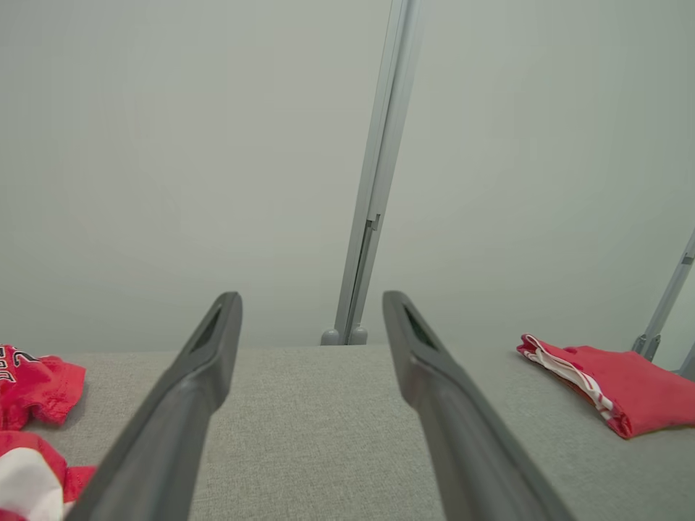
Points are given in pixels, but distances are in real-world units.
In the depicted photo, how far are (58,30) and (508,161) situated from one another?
2.747 ft

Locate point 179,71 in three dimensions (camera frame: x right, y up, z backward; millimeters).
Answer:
(-261, 296, -543)

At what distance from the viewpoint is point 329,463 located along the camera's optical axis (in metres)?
0.27

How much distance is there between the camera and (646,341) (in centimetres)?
118.7

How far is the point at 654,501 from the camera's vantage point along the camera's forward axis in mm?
292

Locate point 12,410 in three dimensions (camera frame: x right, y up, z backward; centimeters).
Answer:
(-25.8, -11.6, -24.2)

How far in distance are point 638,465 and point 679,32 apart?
1.01m

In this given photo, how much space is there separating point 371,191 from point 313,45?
273 millimetres

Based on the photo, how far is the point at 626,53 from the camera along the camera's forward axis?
2.679 feet

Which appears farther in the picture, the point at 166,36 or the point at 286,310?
the point at 286,310

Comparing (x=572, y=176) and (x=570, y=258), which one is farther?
(x=570, y=258)

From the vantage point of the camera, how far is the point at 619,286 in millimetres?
1067

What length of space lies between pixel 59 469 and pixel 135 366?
163 mm

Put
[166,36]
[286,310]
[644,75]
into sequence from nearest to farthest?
[166,36] < [286,310] < [644,75]

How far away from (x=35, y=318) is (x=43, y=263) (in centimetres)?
10.6

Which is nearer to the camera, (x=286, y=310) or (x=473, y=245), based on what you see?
(x=286, y=310)

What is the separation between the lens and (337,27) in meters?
0.60

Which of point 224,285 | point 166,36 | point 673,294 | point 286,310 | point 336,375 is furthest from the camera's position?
point 673,294

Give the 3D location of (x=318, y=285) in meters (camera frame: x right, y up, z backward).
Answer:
(-0.062, -0.053, -0.745)

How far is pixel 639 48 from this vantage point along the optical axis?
824 millimetres

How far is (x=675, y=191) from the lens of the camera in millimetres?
1010

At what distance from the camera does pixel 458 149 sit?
76.2 centimetres

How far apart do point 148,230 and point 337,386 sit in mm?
442
